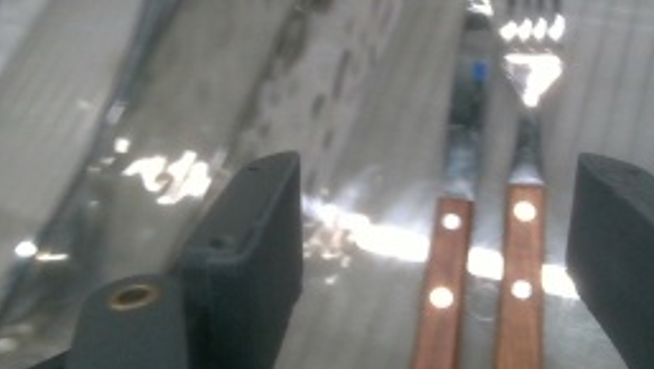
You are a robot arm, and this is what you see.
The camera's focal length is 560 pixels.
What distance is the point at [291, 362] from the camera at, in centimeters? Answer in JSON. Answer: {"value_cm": 20.6}
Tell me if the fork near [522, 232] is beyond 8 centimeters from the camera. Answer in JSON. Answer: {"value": true}
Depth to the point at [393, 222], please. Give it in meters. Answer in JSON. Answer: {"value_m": 0.214}
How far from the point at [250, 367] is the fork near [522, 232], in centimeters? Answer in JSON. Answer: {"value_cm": 14.6}
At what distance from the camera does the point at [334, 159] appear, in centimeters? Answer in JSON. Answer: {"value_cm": 22.5}
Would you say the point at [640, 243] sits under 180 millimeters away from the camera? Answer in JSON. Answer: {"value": true}
